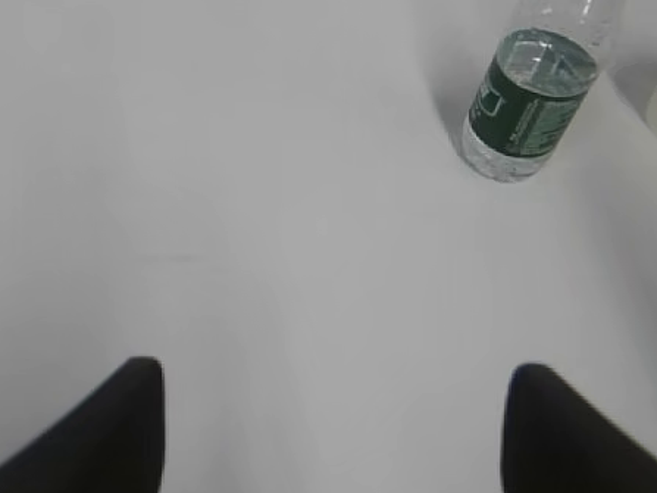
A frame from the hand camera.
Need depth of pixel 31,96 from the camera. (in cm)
Roughly 43.3 cm
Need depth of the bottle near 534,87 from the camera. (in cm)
Roughly 39.2 cm
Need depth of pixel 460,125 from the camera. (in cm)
Roughly 48.2 cm
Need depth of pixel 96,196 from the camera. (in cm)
Roughly 39.9 cm
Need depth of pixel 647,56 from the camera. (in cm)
Roughly 55.8 cm
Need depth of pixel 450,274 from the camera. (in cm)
Roughly 40.9 cm
